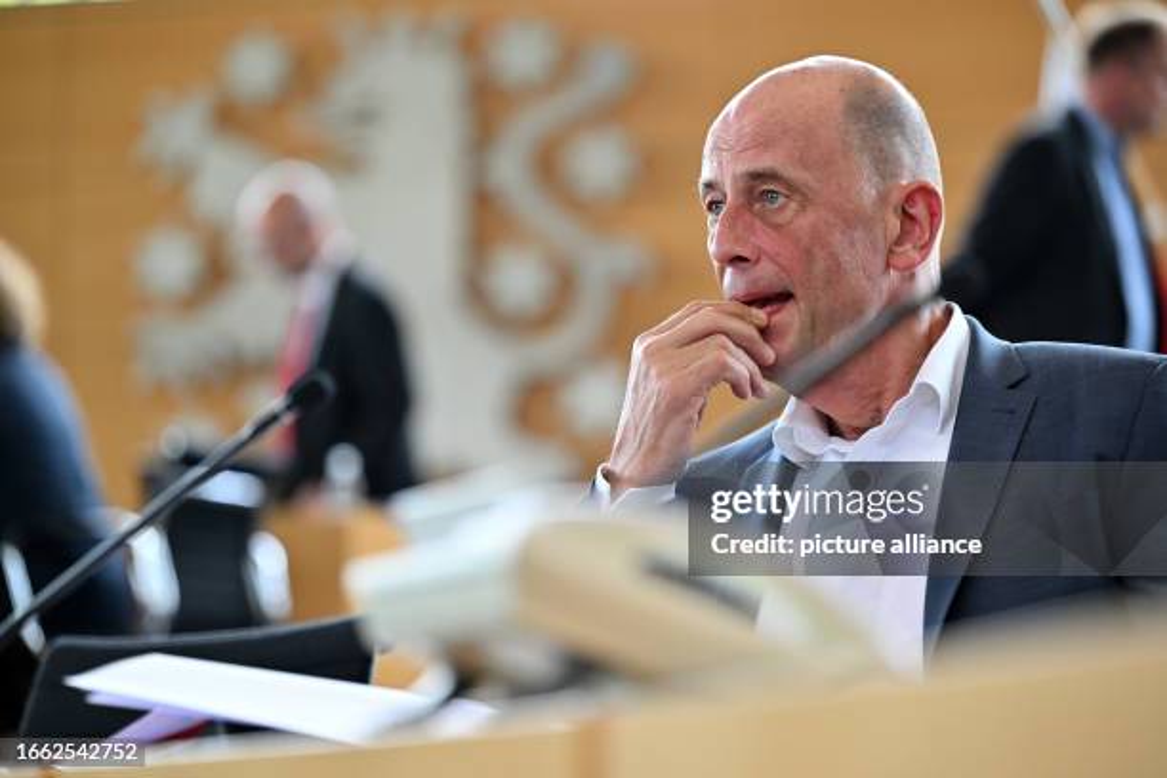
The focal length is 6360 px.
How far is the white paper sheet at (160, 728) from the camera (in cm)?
413.0
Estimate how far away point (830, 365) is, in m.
4.18
